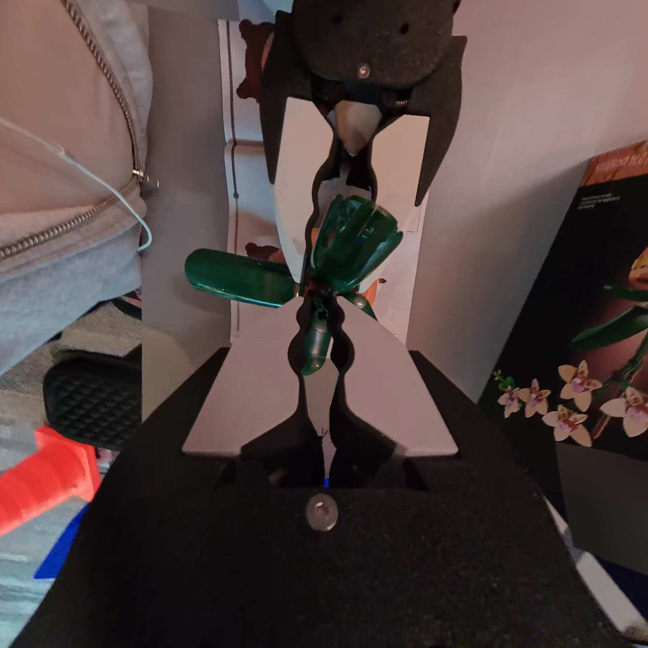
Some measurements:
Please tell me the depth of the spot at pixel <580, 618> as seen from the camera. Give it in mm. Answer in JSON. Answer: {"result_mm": 41}
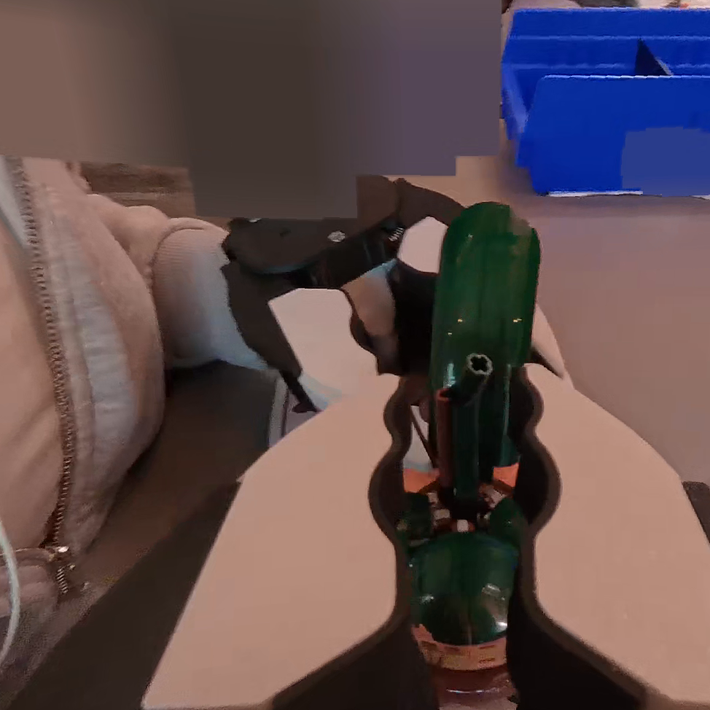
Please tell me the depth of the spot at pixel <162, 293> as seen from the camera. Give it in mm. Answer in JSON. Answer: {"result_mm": 369}
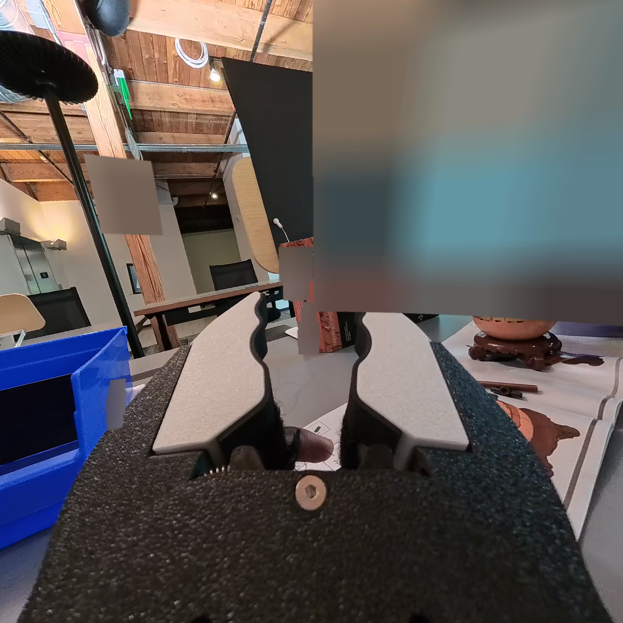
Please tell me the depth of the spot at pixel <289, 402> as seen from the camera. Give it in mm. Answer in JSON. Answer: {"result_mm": 300}
